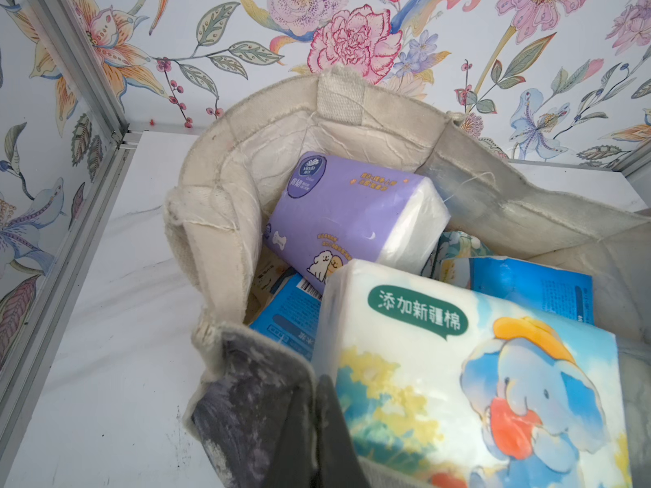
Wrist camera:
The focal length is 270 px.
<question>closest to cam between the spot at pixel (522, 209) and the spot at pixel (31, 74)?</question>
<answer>The spot at pixel (522, 209).</answer>
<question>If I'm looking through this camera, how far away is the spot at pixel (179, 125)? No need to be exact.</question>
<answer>55 centimetres.</answer>
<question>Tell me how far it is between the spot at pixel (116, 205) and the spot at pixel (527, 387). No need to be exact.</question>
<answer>53 centimetres.</answer>
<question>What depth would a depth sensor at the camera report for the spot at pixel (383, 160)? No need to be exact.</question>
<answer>23 centimetres.</answer>
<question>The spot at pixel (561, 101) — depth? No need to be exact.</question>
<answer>59 centimetres.</answer>
